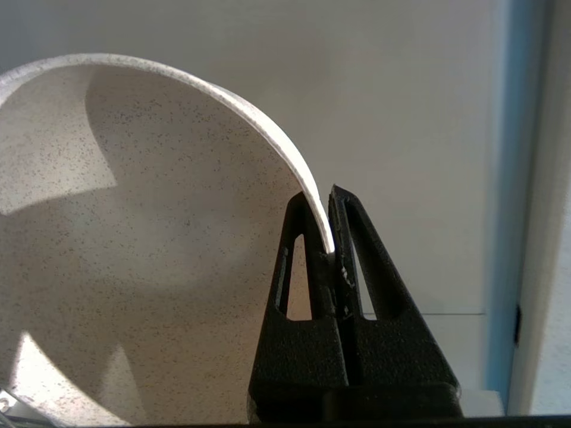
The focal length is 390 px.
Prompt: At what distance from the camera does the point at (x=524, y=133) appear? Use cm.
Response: Close to 21.5 cm.

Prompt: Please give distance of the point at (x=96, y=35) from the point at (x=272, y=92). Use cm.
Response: Roughly 10.7 cm.

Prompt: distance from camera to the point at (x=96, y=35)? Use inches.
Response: It's about 9.0 in away.

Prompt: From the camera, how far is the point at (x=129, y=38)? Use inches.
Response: 8.9 in, roughly.

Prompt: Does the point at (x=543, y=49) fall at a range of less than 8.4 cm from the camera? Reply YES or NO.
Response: NO

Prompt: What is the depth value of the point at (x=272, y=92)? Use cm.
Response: Roughly 22.9 cm from the viewpoint.

